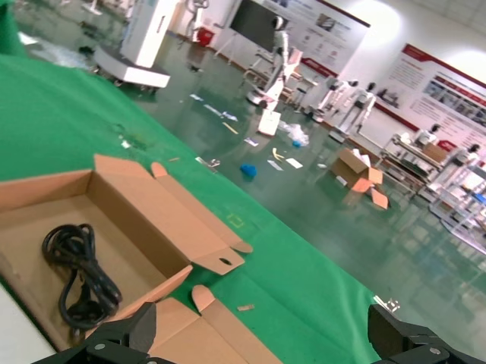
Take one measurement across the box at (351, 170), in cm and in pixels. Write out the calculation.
True size: about 61.6 cm
Opposite edges: (336, 160), (372, 184)
Size in pixels = sqrt((372 - 336)^2 + (184 - 160)^2) = 43 px
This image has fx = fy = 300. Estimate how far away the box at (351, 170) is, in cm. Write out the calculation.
Distance from the camera = focal length * true size / size in pixels = 300 * 61.6 / 43 = 429.8 cm
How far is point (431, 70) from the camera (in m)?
5.61
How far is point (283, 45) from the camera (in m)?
5.15
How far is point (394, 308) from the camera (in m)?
0.73
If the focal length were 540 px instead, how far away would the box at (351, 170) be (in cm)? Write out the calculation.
Distance from the camera = focal length * true size / size in pixels = 540 * 61.6 / 43 = 773.6 cm
